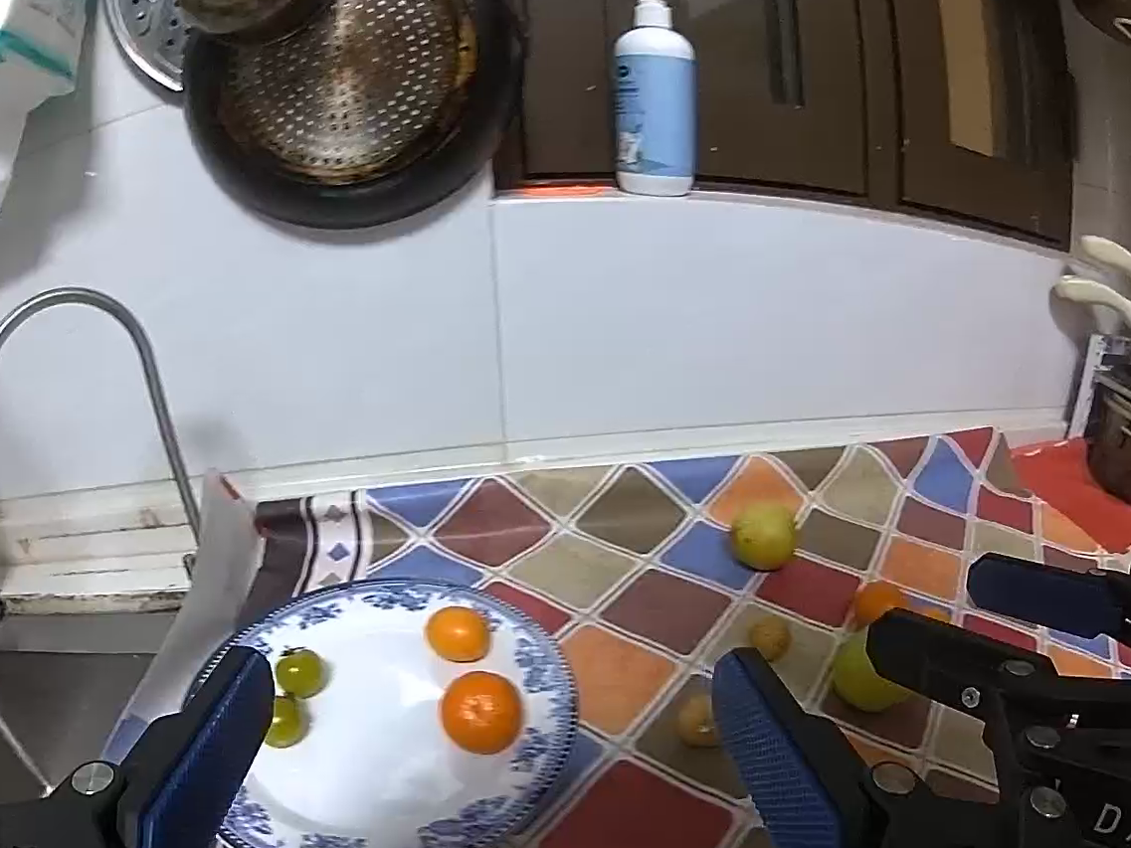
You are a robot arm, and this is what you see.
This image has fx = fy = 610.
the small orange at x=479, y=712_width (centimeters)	3.9
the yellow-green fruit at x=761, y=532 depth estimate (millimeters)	385
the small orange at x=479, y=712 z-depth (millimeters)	273
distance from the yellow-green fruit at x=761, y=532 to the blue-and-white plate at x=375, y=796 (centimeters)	29.2
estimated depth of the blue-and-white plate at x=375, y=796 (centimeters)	26.2
